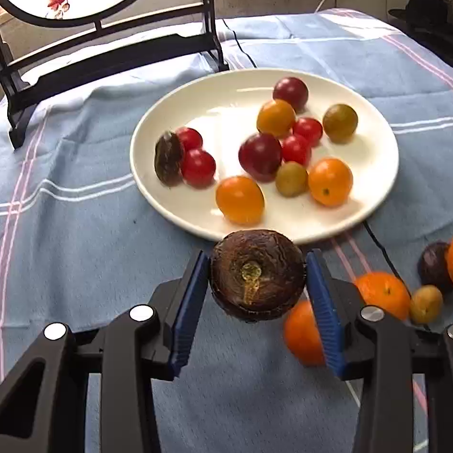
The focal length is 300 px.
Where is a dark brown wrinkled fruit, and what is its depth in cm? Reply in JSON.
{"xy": [258, 268], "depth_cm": 11.4}
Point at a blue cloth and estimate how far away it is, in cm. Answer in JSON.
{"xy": [48, 232], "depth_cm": 21.6}
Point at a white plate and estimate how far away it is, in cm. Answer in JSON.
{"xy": [221, 104], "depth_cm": 34.2}
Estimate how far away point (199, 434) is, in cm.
12.5
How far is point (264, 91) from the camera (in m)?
0.353
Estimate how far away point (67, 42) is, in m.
0.333
